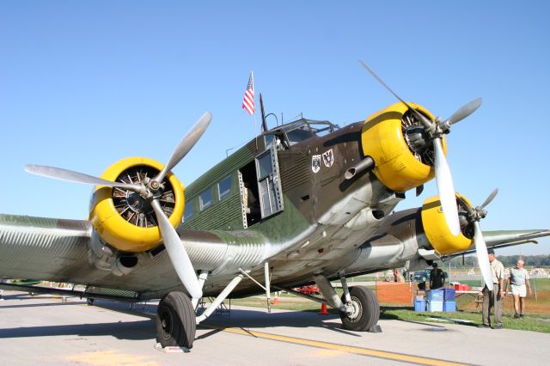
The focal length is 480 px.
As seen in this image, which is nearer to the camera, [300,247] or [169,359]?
[169,359]

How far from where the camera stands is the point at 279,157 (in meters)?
9.65

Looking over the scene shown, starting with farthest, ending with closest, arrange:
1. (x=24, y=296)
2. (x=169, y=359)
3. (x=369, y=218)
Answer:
(x=24, y=296) > (x=369, y=218) > (x=169, y=359)

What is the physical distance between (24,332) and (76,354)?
4090 millimetres

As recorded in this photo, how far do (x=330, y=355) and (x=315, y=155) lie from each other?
3.51 m

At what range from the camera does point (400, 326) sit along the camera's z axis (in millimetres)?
11633

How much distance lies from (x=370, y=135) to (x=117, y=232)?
4372 mm

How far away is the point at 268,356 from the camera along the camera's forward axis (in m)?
7.32

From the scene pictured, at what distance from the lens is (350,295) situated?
36.0ft

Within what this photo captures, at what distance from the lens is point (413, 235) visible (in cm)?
1159

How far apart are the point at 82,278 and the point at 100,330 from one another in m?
2.34

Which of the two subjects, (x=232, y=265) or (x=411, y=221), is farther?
(x=411, y=221)

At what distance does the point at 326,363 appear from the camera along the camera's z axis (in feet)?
22.2

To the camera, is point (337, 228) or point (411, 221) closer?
point (337, 228)

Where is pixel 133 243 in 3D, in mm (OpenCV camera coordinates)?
(-2271, 973, 7680)

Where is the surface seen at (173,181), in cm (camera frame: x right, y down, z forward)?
(-177, -2, 829)

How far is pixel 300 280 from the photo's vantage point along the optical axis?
11289mm

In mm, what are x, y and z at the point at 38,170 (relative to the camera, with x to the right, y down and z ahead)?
(-3682, -194, 7434)

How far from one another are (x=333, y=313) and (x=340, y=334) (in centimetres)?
619

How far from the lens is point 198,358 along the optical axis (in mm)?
7359

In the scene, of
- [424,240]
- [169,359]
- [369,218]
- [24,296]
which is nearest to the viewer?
[169,359]

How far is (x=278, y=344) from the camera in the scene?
8555mm

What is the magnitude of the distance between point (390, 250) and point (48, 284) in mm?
33662
